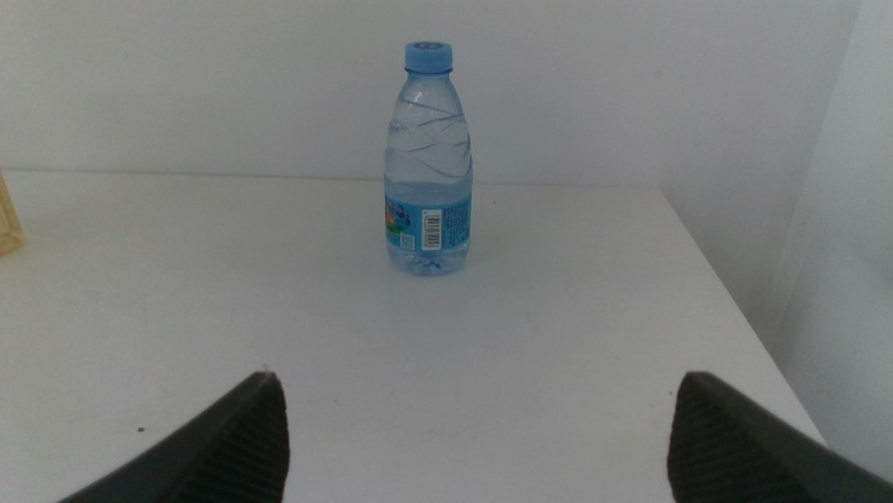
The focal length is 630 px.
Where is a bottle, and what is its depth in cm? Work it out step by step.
Pixel: (429, 141)
Edges: (428, 42), (428, 274)
Size in the image = 274 - 42 = 232 px
Real size ~ 16.5 cm
Depth = focal length * real size / size in the image = 630 * 16.5 / 232 = 44.8 cm
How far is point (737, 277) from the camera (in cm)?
69.3
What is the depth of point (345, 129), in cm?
61.4
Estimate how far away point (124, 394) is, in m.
0.36
